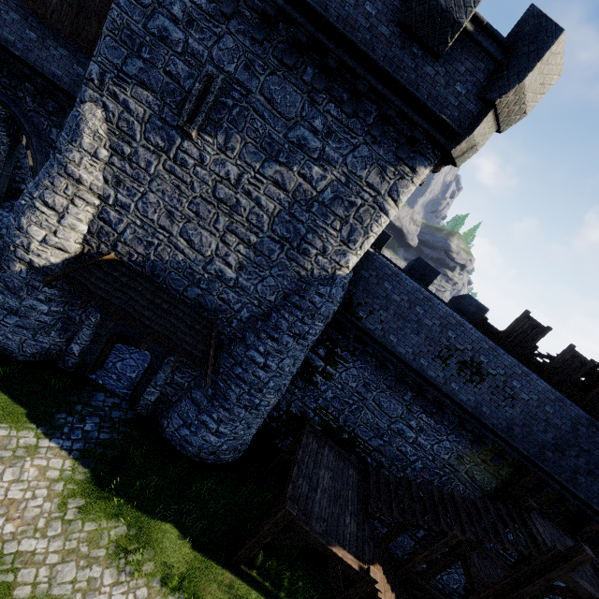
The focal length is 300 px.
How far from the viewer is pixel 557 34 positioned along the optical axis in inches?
271

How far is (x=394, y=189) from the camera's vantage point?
9.09m

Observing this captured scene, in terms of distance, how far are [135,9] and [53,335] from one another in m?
10.8

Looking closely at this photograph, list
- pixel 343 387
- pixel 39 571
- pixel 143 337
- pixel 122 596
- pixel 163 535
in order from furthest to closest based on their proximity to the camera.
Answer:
pixel 343 387 → pixel 143 337 → pixel 163 535 → pixel 122 596 → pixel 39 571

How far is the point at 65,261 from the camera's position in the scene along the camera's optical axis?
10.4m

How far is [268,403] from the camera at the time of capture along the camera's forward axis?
1142cm

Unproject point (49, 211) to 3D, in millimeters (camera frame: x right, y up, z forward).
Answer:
(-8020, 2803, 9594)

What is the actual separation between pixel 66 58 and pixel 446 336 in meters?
17.4

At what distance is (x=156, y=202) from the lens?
970 centimetres

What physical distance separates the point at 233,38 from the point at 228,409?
458 inches

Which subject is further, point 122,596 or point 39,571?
point 122,596

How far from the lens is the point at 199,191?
9500 mm

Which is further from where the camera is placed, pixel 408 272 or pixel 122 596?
pixel 408 272

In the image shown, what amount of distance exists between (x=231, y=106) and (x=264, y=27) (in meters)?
2.05

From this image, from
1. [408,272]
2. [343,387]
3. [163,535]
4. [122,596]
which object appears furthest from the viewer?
[408,272]

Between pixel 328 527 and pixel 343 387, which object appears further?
pixel 343 387

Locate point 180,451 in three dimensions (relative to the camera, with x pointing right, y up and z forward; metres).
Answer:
(-4.54, -5.78, 11.38)

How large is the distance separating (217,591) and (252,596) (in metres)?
1.12

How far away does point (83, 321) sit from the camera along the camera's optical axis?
11.3 meters

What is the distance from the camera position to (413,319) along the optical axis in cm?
1145

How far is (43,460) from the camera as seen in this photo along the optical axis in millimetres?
9039

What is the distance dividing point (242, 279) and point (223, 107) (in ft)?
16.9

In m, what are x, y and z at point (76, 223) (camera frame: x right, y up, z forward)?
(-7.36, 2.52, 9.88)
